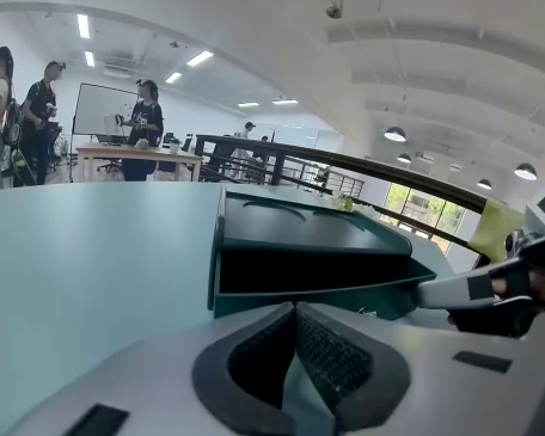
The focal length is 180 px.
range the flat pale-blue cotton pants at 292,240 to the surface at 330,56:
not in frame
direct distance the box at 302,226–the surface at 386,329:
14 cm
